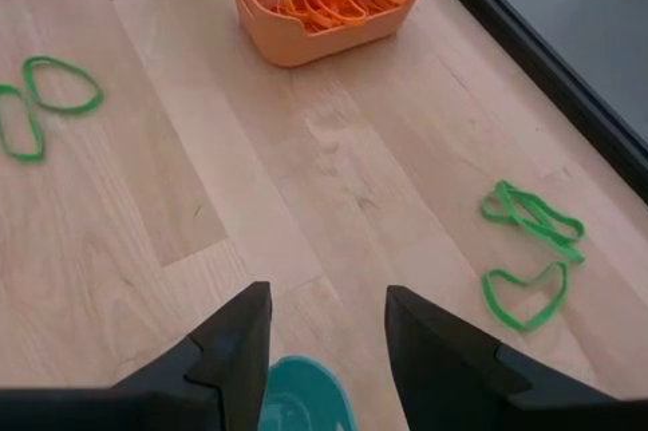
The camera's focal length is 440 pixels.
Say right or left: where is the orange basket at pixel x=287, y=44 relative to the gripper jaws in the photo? Left.
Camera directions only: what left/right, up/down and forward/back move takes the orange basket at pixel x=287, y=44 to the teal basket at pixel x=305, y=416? Right by 0.011 meters, then down by 0.241 meters, then back by 0.097 meters.
